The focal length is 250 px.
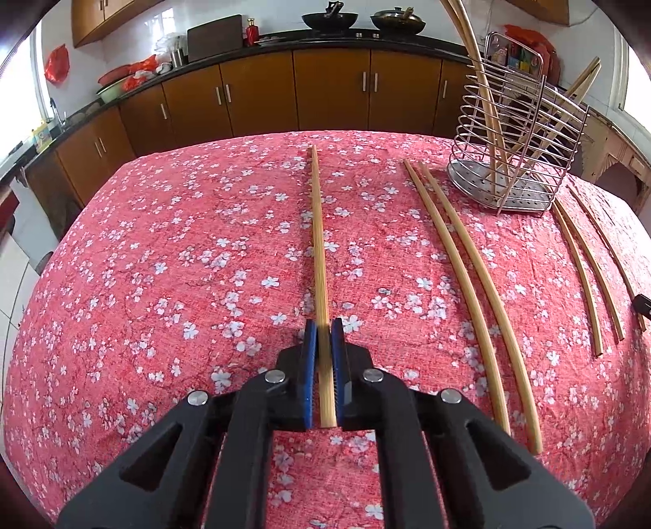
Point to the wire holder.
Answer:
[512, 171]

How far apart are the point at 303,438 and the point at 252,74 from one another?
1.369m

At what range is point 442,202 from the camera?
19.1cm

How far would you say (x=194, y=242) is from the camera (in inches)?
6.85

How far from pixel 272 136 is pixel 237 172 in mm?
94

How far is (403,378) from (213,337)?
103 mm

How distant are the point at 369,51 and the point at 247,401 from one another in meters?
1.337

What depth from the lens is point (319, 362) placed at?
114mm

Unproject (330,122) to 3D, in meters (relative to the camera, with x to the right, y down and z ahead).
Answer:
(0.031, -0.753, 1.180)

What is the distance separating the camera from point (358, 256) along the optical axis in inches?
6.32

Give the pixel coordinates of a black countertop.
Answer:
(325,39)

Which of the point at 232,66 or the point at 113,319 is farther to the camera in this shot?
the point at 232,66

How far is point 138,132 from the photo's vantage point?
1.088 meters

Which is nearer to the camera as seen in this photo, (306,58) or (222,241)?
(222,241)

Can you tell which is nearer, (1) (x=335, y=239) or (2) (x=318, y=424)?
(2) (x=318, y=424)

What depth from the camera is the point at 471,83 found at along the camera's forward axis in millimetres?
903

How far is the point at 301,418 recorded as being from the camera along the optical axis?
0.208ft

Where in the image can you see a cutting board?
(214, 36)

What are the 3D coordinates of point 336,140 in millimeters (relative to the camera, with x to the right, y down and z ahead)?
(14, -148, 275)

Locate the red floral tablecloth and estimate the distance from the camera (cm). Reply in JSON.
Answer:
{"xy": [162, 265], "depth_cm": 16.1}

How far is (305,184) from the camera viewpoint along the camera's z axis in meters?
0.216
